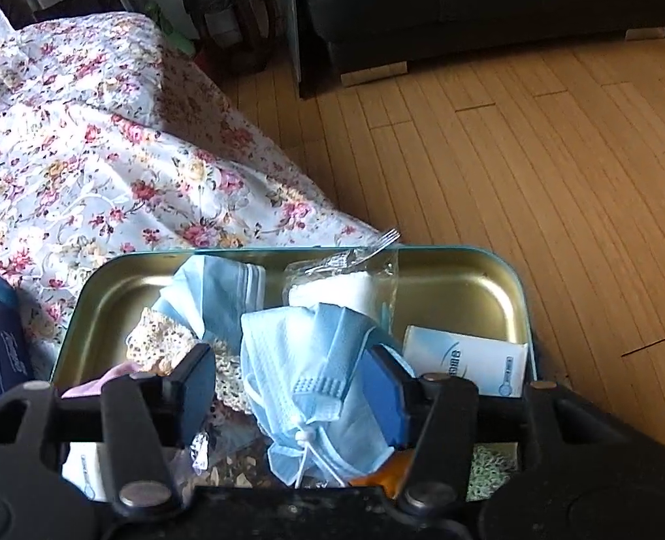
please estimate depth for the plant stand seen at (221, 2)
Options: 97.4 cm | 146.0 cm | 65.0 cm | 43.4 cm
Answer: 97.4 cm
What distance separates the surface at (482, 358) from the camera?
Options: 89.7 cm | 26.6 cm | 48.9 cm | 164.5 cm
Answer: 26.6 cm
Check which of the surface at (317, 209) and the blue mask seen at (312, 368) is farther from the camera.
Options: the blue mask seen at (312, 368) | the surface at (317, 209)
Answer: the surface at (317, 209)
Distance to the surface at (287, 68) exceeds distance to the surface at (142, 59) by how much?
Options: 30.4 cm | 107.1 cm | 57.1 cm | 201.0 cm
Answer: 57.1 cm
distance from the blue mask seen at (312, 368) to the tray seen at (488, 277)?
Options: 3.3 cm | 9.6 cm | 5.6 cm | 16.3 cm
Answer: 16.3 cm
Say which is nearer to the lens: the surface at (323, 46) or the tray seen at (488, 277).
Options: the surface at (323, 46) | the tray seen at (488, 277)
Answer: the tray seen at (488, 277)
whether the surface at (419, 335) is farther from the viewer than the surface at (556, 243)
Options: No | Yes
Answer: No
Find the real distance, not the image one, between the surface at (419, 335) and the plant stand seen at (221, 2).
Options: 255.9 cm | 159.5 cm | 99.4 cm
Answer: 99.4 cm
